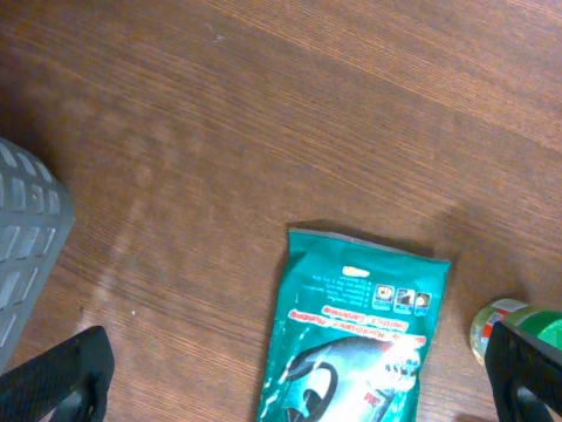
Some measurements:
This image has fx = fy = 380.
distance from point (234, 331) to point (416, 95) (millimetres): 270
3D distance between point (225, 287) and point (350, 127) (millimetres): 182
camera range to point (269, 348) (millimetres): 320
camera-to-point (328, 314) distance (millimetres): 312
